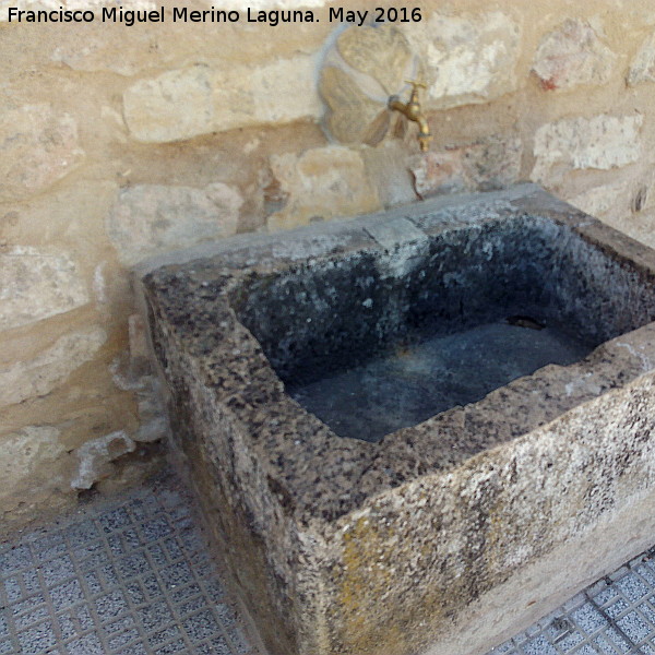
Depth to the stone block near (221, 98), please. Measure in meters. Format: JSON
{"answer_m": 1.629}
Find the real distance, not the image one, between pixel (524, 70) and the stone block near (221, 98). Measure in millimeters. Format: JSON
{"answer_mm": 621}
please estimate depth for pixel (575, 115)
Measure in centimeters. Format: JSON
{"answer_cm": 210.1}
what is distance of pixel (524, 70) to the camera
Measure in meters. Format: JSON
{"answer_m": 1.948}
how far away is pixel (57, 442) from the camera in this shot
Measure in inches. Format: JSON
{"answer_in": 69.0}
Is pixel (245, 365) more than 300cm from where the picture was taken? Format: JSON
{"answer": false}
